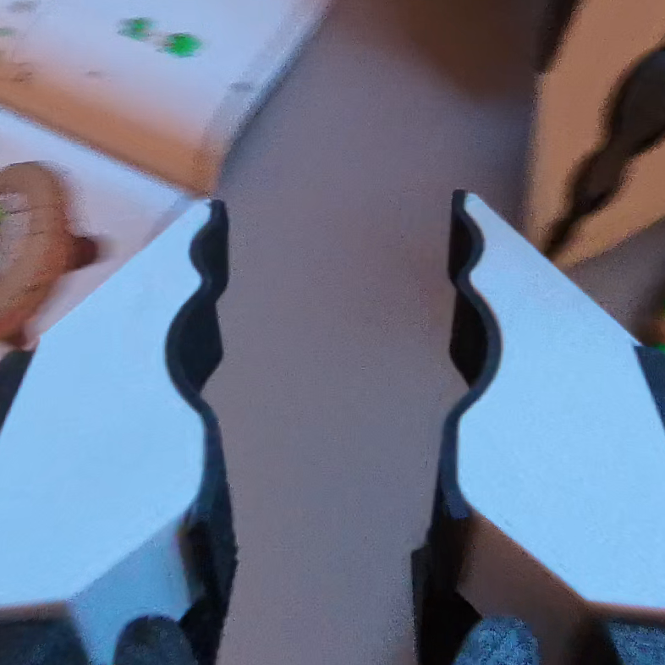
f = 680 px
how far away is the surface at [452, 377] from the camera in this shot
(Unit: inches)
9.0
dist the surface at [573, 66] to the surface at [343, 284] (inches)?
4.0
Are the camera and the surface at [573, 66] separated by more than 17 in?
No
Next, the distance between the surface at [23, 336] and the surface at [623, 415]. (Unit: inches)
8.2
